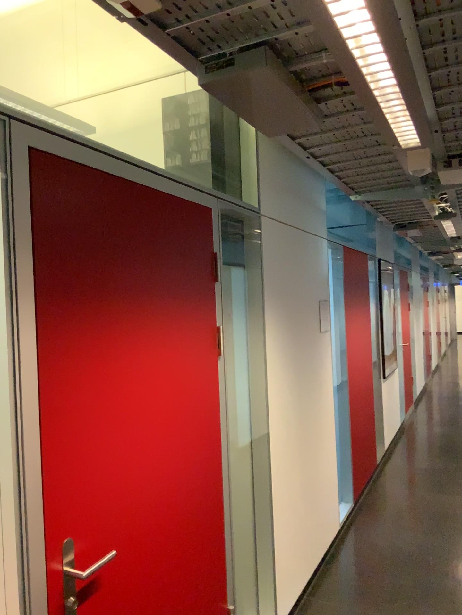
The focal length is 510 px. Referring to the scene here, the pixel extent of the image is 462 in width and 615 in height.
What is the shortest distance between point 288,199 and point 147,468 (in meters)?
1.84

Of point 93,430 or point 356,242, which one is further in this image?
point 356,242

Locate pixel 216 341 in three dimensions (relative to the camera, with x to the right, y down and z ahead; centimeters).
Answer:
(-6, 17, 215)

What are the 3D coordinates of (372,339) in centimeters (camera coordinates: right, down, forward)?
(136, 36, 489)

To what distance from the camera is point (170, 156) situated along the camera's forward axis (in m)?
2.38

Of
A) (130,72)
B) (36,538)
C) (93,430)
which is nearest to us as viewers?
(36,538)

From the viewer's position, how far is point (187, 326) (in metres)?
1.89

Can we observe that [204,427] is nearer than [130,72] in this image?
Yes

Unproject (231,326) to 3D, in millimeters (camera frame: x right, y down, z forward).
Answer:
(5, 125, 2473)

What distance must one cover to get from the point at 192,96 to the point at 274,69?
1.23m

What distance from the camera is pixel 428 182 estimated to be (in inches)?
104

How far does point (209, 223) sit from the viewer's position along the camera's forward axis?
2.07 metres

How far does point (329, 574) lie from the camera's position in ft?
10.5

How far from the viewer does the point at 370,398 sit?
475 centimetres

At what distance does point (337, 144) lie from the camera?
2010 mm

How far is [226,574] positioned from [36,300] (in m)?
1.78

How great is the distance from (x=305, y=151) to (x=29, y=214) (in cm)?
135

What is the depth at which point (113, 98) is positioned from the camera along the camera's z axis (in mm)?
2971

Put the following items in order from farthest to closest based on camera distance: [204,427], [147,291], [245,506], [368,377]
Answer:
[368,377]
[245,506]
[204,427]
[147,291]

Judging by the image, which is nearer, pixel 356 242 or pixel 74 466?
pixel 74 466

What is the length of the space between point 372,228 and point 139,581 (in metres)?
3.80

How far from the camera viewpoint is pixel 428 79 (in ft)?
4.79

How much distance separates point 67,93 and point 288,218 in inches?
60.5
